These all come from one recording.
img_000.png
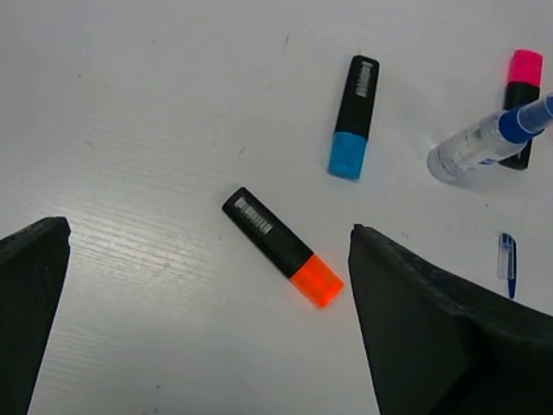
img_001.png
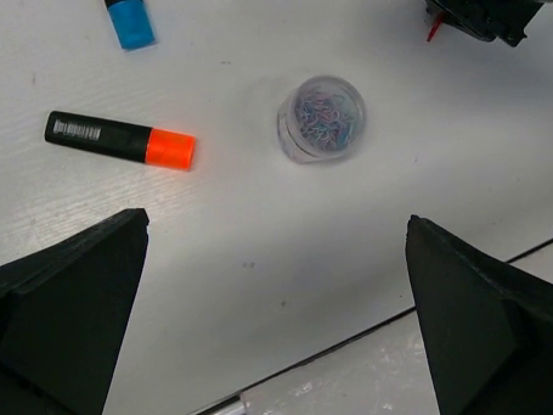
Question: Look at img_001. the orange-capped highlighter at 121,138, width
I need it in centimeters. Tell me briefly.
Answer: Around 2.6 centimeters across.

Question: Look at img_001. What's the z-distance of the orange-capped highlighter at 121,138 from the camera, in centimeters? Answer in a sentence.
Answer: I'd estimate 34.4 centimeters.

